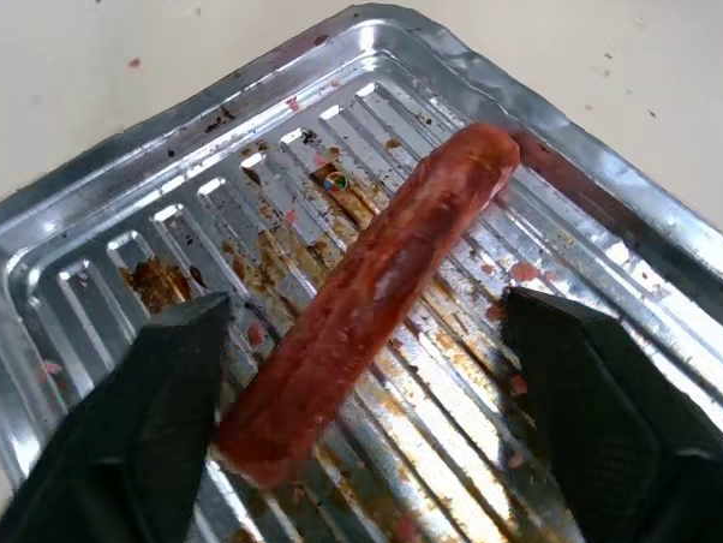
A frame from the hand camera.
The camera sees point (75,297) at a depth of 112 mm.
Measured from the camera, the farther of point (228,449) and point (619,108) is point (619,108).
Point (121,376) and point (244,43) differ in depth, and the closer of them is point (121,376).
